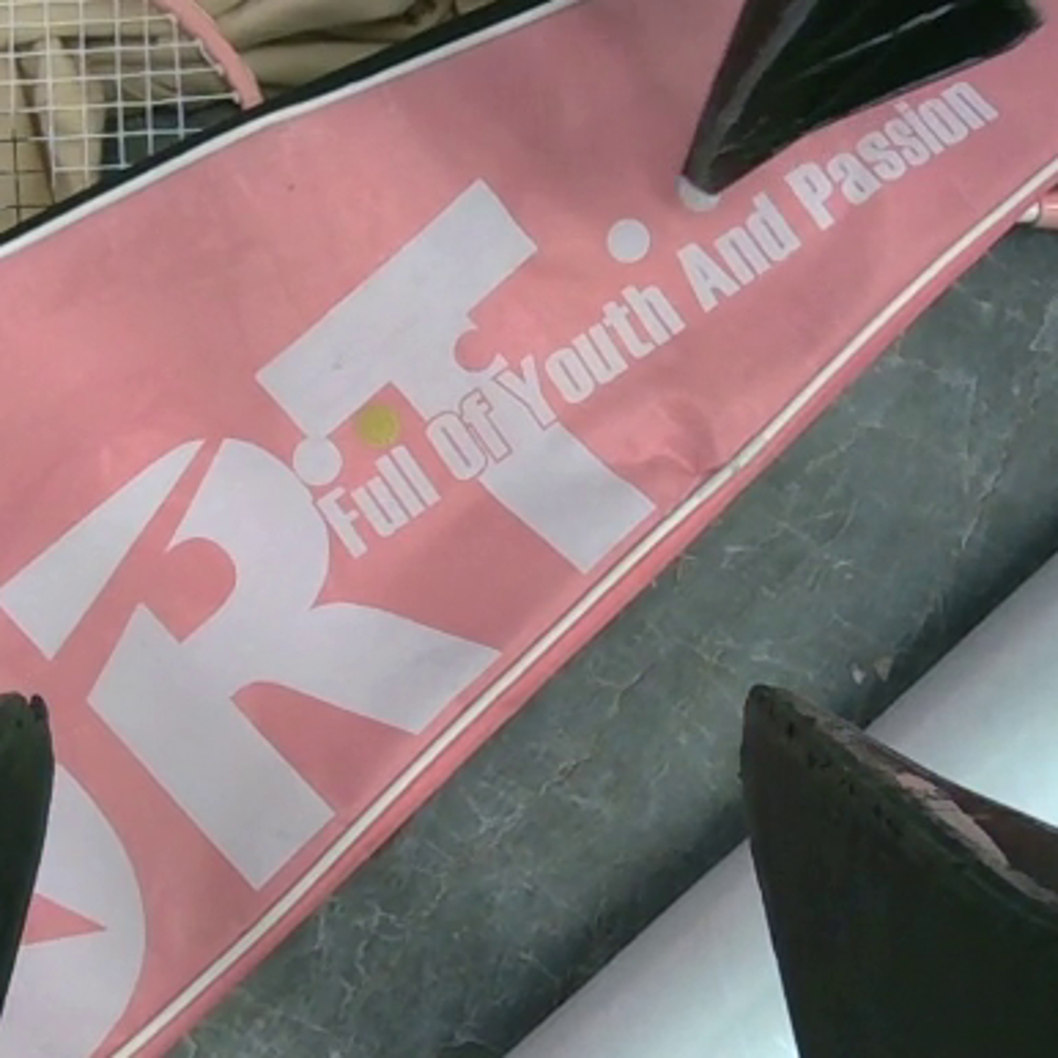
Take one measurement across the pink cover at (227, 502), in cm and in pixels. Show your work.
Real size ≈ 18.2 cm
Endpoints: (88, 206), (384, 836)
Size in the image = √((384 - 88)² + (836 - 206)²) = 696 px
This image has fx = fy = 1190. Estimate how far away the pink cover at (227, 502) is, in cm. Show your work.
Depth = focal length · real size / size in the image = 1190 · 18.2 / 696 = 31.1 cm
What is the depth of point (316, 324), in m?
0.318
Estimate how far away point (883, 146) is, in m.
0.328
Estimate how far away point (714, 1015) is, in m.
0.255
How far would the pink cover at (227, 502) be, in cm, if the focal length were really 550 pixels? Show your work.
Depth = focal length · real size / size in the image = 550 · 18.2 / 696 = 14.4 cm
